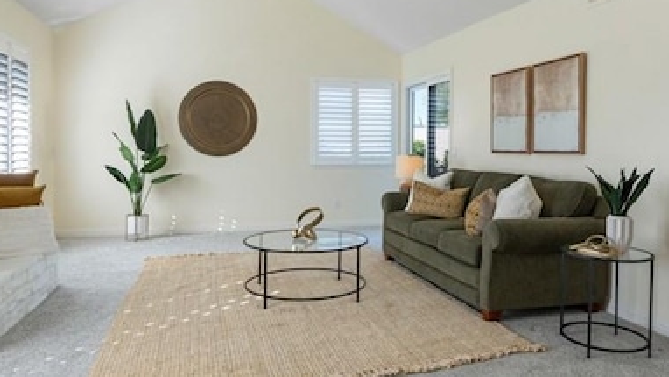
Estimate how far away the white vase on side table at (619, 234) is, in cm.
302.5
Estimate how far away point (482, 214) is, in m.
3.997
